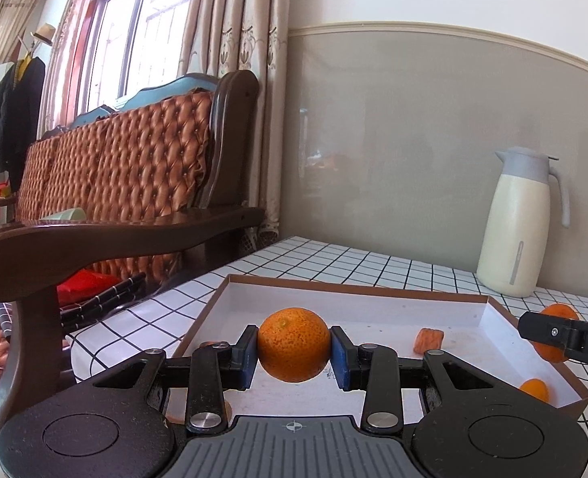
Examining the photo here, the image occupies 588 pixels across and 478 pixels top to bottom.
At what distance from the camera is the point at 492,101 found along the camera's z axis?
509mm

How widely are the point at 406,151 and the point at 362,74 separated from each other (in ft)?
0.706

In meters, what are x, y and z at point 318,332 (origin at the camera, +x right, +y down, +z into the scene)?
(0.011, 0.041, 0.129)

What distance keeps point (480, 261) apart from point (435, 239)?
0.134 meters

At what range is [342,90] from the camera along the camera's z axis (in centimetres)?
65.6

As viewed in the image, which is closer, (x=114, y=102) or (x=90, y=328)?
(x=90, y=328)

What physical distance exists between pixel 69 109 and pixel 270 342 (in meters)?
1.978

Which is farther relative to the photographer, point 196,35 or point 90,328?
point 196,35

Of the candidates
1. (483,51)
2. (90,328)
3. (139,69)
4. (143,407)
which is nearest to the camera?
(143,407)

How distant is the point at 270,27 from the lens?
0.644m

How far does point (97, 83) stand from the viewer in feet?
4.709

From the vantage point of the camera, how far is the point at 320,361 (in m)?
0.125

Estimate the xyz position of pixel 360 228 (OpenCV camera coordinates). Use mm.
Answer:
(155, -26, 696)

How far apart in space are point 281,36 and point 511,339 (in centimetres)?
78.2

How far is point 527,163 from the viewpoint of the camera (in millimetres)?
403

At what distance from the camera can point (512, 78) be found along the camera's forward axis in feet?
1.550

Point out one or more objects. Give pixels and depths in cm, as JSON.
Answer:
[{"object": "shallow box", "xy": [351, 302], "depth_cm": 33.2}, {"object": "little orange fruit", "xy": [534, 388], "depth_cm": 17.4}, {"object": "wooden bench", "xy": [125, 175], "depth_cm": 70.9}]

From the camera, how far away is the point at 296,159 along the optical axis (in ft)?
2.420
